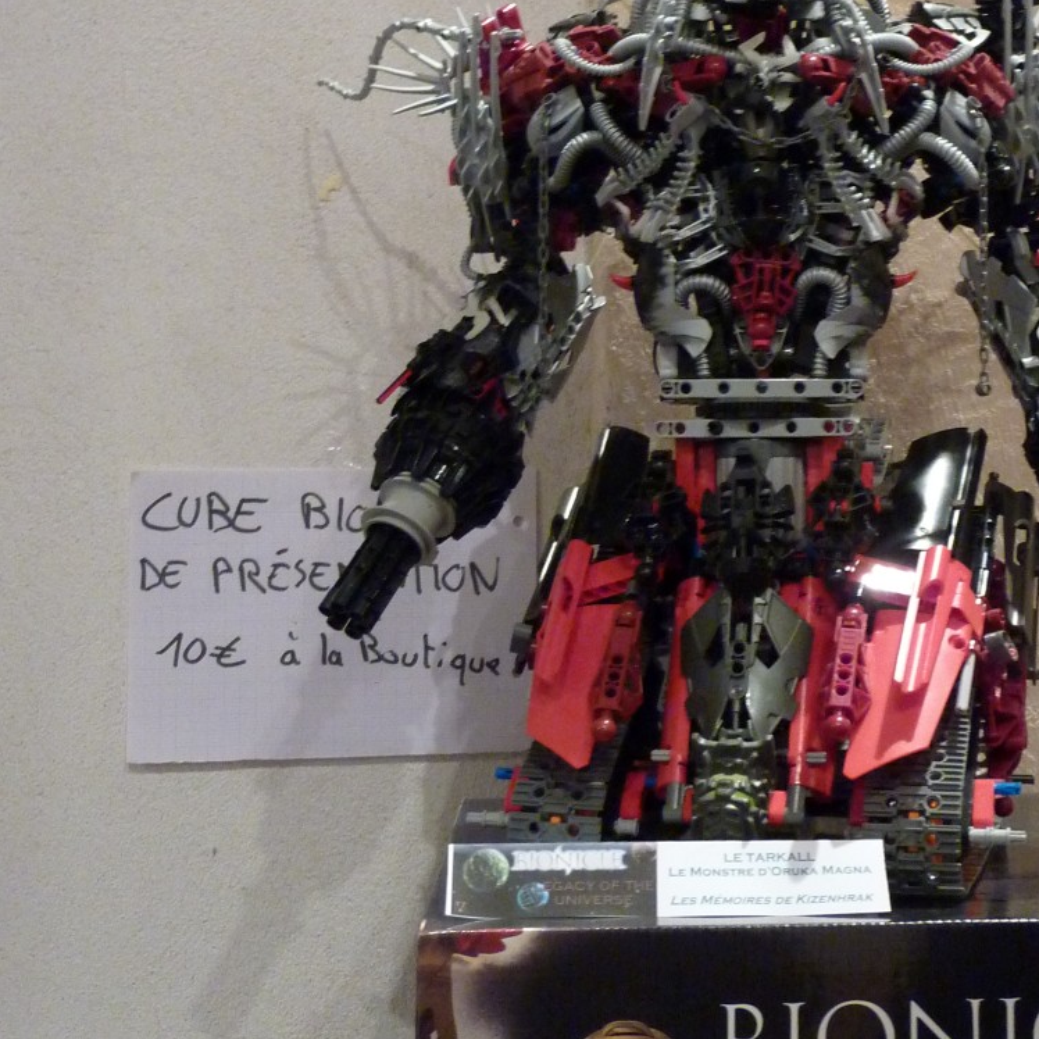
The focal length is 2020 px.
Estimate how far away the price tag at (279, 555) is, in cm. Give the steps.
Endpoints: (127, 586), (534, 586)
True size ~ 21.3 cm
Apparent size = 534 - 127 = 407 px
Depth = focal length * true size / apparent size = 2020 * 21.3 / 407 = 105.7 cm
